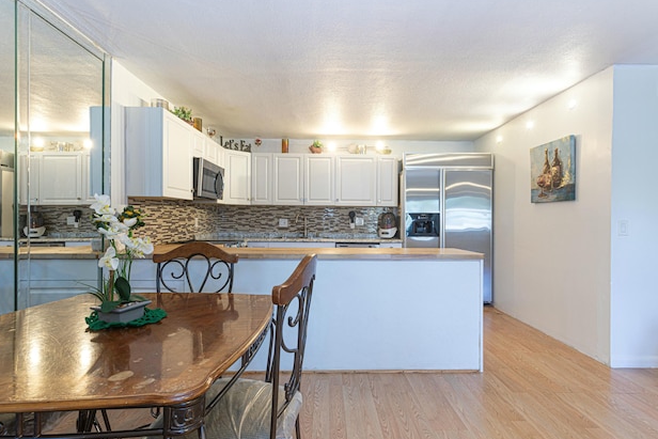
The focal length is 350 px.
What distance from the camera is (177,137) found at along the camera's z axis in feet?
10.4

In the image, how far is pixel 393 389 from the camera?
235cm

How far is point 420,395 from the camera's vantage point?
89.0 inches

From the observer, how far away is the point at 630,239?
270cm

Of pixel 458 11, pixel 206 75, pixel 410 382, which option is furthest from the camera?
pixel 206 75

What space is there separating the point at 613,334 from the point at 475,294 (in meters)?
1.13

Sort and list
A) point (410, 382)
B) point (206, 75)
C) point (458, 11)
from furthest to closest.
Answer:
point (206, 75) → point (410, 382) → point (458, 11)

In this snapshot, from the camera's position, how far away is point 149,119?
2912 millimetres

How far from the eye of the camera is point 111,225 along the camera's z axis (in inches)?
46.5

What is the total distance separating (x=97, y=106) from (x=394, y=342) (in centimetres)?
282

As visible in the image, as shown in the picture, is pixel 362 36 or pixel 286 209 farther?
pixel 286 209

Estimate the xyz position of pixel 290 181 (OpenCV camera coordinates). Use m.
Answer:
(-0.54, -0.53, 4.94)

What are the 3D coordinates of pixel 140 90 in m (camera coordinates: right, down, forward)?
(-1.64, -1.12, 3.11)

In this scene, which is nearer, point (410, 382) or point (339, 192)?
point (410, 382)

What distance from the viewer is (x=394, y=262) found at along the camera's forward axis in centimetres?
262

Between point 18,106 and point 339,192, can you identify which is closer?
point 18,106

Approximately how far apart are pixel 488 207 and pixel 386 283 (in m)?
2.64

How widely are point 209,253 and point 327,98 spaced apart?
208 cm

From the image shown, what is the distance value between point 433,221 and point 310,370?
8.93 feet

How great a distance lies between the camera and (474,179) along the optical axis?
459 centimetres

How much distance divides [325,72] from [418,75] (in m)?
0.76

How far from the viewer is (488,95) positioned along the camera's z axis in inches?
132

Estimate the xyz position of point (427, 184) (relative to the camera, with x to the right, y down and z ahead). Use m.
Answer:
(1.29, -0.46, 4.61)
